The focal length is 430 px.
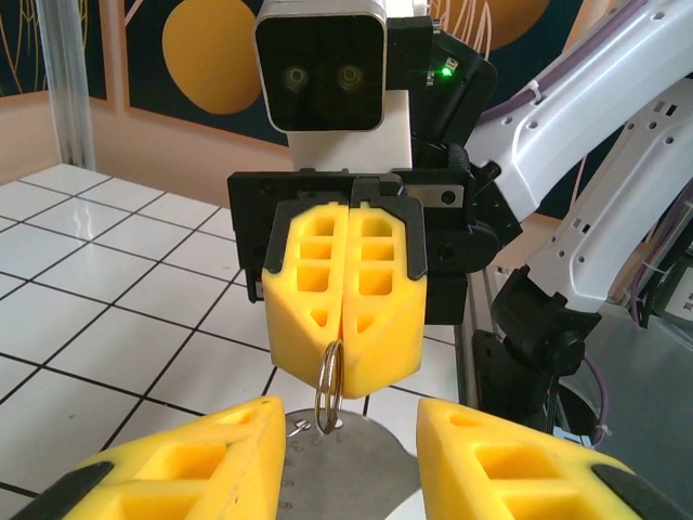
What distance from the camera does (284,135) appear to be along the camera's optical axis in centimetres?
72.1

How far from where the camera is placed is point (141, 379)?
40.1 cm

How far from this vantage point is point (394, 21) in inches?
5.51

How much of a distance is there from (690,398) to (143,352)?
66.7 centimetres

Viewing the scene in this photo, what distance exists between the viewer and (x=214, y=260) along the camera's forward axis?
0.590m

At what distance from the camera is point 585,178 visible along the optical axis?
0.643 metres

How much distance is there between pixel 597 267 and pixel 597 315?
2.08 inches

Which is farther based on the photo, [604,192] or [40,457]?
[604,192]

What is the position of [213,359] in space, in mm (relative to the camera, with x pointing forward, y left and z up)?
(440, 134, -99)

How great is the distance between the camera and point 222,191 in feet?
2.564

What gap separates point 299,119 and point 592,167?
2.024 feet

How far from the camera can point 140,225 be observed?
62.5cm

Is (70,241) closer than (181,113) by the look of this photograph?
Yes

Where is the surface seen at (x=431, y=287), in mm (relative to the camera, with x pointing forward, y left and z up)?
(186, -38, -11)

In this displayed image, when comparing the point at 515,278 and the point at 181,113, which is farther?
the point at 181,113

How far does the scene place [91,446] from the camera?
337mm

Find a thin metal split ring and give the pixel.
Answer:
(328,388)

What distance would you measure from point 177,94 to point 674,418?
854 mm
